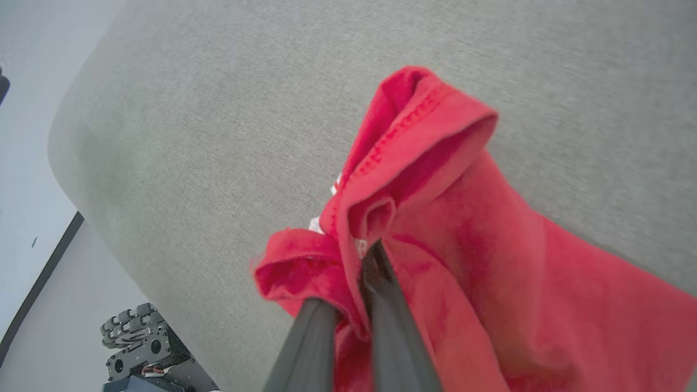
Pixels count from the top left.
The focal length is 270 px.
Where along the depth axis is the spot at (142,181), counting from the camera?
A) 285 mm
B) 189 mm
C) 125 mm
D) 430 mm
A
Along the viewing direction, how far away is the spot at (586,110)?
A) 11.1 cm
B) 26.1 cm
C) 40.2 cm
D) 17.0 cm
D
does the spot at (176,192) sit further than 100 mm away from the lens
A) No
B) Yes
B
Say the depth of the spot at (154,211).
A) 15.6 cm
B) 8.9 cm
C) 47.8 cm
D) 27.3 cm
D
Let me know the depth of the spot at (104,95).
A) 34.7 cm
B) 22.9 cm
A
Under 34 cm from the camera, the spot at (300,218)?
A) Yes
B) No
A
